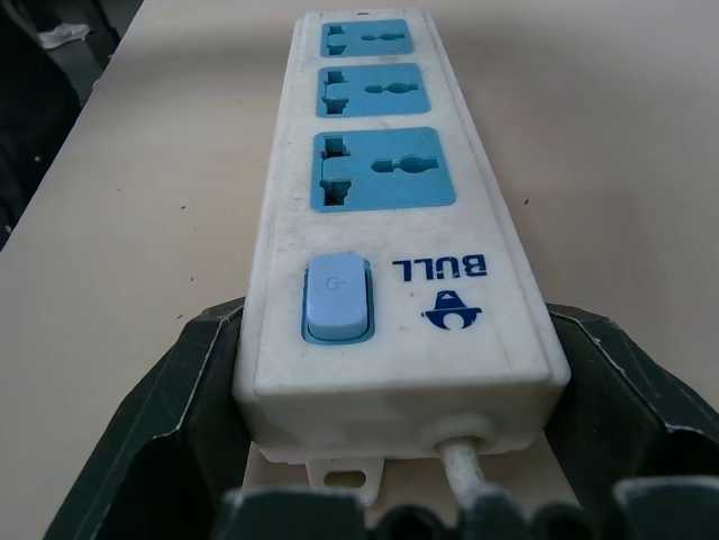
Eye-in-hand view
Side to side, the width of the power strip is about 0.058 m.
